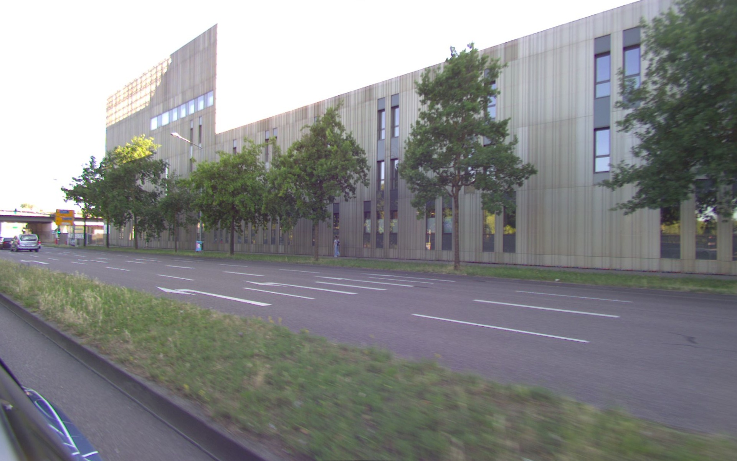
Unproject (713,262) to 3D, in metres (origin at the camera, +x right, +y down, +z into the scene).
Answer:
(15.91, 1.47, 17.40)

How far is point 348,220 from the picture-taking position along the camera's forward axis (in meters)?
31.8

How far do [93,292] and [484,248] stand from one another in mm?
21213

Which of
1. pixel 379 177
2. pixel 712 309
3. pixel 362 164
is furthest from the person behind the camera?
pixel 379 177

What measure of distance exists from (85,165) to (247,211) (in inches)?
1288

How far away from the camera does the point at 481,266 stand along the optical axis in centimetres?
2059

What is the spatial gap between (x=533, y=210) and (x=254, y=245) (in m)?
28.0

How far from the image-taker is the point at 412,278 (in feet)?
52.1

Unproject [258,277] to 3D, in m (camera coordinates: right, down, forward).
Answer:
(-3.95, 1.79, 14.44)

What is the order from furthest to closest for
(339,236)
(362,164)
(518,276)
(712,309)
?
(339,236), (362,164), (518,276), (712,309)

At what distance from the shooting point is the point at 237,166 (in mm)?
29650

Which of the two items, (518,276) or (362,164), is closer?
(518,276)

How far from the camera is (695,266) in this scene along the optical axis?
1779 centimetres

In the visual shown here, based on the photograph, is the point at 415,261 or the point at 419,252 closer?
the point at 415,261

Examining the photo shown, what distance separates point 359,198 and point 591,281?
19692mm

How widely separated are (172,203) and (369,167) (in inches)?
846

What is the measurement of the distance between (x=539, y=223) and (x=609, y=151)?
583 centimetres

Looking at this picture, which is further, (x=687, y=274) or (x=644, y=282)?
(x=687, y=274)

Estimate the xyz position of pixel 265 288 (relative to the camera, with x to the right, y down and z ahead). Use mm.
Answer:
(-2833, 1668, 11149)

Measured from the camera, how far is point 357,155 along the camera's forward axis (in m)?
25.6

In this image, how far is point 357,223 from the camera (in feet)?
103

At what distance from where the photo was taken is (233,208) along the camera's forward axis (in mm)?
30886

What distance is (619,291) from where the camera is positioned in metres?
12.3
